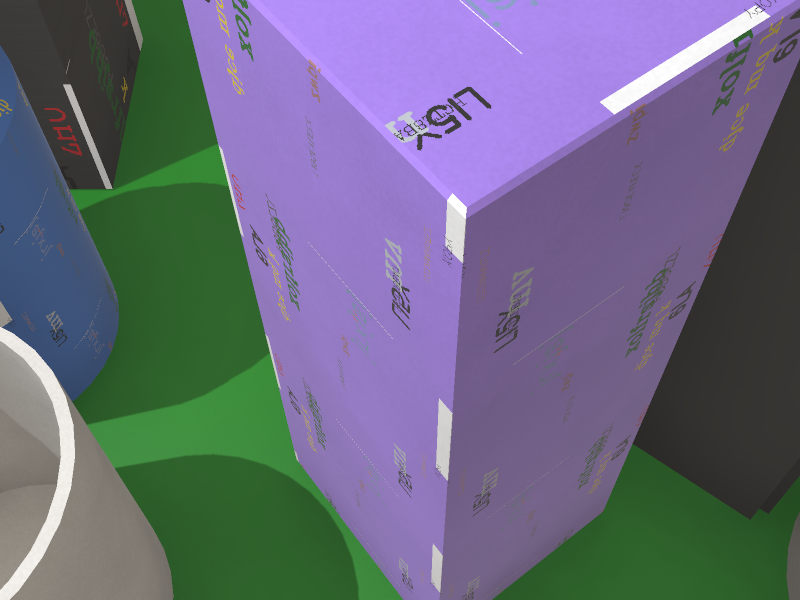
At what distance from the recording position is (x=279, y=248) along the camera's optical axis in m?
0.20

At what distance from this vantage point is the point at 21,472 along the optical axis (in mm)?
308

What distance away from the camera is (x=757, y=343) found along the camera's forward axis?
0.25 meters

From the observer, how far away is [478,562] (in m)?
0.25

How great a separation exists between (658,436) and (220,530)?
13.7 cm

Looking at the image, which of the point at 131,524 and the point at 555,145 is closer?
the point at 555,145

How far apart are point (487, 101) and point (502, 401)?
0.06m

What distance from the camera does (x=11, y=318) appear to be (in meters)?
0.28

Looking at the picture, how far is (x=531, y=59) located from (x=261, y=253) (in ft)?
0.32

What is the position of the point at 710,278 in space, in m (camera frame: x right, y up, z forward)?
(0.074, 0.005, 0.243)

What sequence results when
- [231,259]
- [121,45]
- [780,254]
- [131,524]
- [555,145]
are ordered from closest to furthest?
[555,145]
[780,254]
[131,524]
[231,259]
[121,45]

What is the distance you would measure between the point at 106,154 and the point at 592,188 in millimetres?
276

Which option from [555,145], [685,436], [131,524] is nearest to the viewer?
[555,145]

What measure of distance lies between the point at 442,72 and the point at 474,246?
2.4 cm

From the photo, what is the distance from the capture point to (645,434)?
1.038ft

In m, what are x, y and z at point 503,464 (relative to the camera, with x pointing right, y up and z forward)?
(0.021, -0.033, 0.206)

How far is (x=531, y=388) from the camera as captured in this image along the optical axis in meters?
0.18

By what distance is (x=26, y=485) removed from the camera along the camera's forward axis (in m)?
0.32

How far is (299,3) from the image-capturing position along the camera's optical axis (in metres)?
0.14

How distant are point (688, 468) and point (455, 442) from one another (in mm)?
161

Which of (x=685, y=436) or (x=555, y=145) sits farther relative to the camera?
(x=685, y=436)

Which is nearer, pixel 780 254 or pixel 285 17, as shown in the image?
pixel 285 17

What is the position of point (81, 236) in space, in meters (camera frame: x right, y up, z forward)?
(-0.096, 0.019, 0.308)
